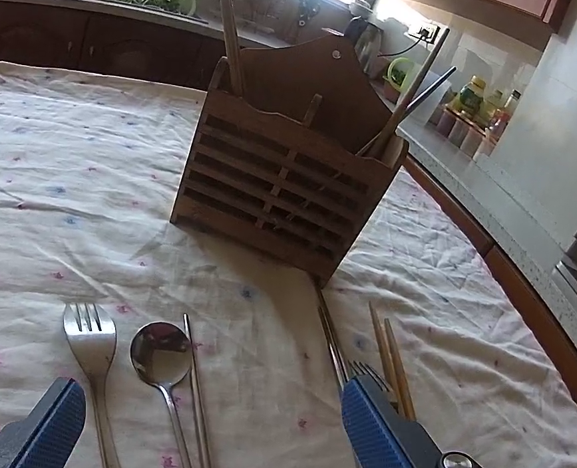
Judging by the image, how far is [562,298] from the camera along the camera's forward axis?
0.506 m

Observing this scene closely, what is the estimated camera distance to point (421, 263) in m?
0.471

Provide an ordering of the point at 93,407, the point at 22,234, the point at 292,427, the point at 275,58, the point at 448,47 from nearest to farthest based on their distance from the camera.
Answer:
the point at 93,407
the point at 292,427
the point at 22,234
the point at 275,58
the point at 448,47

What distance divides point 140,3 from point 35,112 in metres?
1.096

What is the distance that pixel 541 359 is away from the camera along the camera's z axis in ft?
1.395

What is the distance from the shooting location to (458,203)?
2.377 feet

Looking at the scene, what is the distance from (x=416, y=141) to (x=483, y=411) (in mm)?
655

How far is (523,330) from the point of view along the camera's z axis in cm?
46.1

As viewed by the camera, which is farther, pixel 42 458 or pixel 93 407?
pixel 93 407

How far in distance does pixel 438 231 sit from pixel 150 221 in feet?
1.432

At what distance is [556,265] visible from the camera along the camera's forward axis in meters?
0.611

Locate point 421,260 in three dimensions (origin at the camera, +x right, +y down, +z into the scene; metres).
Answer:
(0.162, 0.029, 0.479)

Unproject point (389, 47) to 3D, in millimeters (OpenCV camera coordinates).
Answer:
(520, -899, 1813)

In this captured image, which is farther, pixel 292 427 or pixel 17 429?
pixel 292 427

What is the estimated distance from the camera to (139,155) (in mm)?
389

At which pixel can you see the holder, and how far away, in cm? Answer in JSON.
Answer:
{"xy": [283, 189], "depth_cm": 31.0}

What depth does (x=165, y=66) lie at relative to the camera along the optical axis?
117.2cm

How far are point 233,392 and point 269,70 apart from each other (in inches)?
9.76
